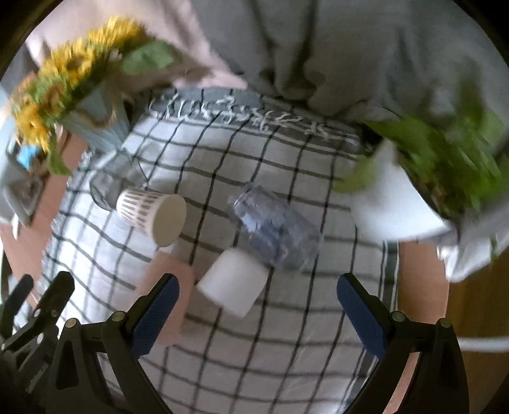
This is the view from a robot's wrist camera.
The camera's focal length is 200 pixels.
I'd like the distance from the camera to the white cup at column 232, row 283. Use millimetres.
About 196 mm.
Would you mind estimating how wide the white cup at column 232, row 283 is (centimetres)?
About 6.2 cm.
